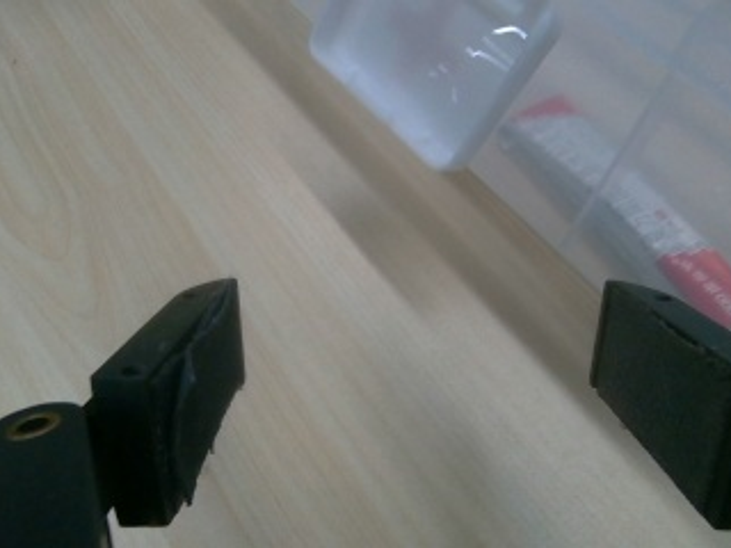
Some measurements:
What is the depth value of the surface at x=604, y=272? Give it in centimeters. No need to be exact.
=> about 18 centimeters
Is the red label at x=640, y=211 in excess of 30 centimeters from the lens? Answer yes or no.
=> no
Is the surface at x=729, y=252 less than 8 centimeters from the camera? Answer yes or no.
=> no
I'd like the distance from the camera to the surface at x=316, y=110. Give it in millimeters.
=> about 218 millimeters
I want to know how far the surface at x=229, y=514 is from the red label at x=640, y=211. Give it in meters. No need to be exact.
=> about 0.17 meters
